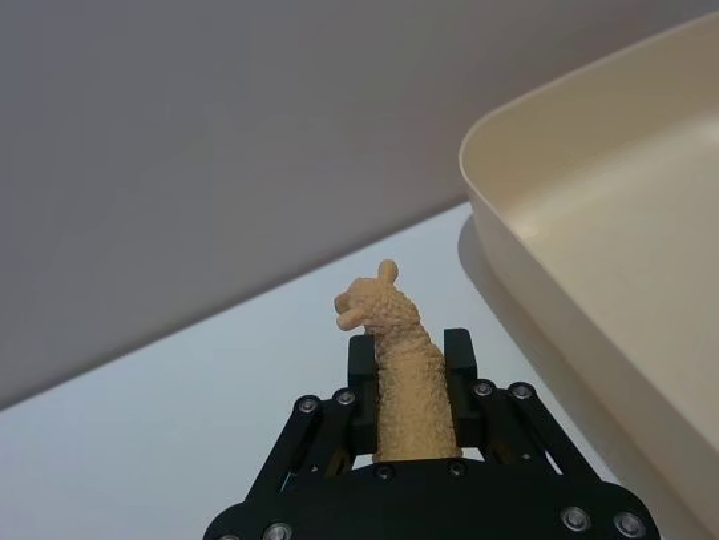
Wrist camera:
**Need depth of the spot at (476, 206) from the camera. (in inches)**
10.3

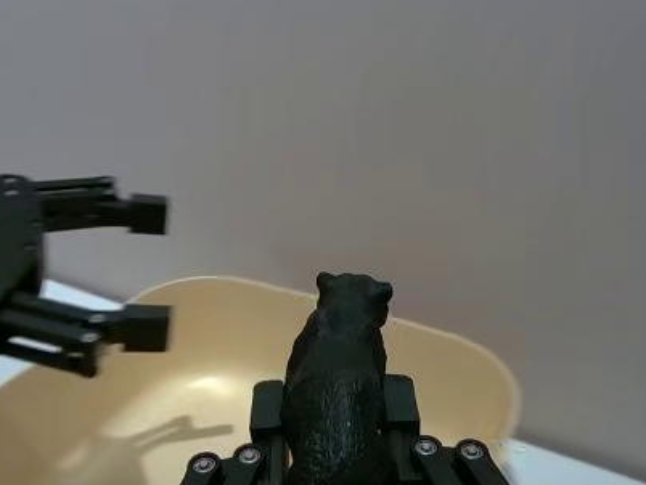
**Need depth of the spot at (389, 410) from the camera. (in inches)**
6.3

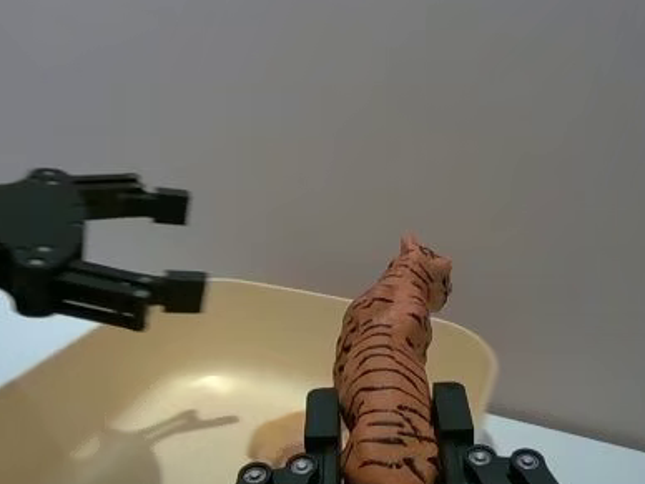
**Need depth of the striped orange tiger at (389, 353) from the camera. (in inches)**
6.6

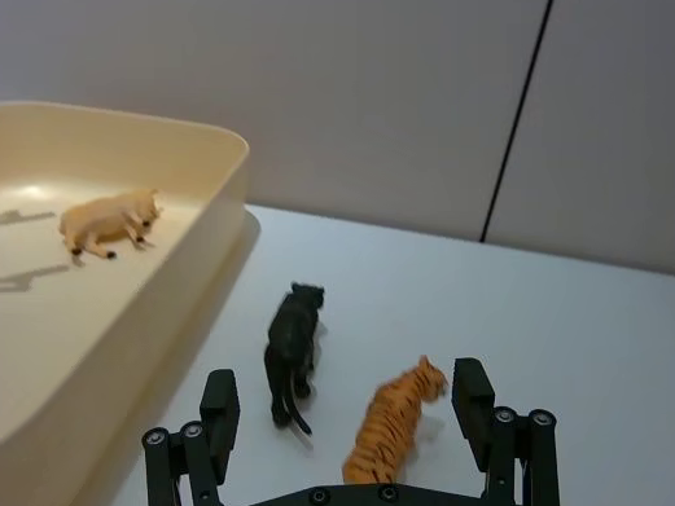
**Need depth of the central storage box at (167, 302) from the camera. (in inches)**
11.4

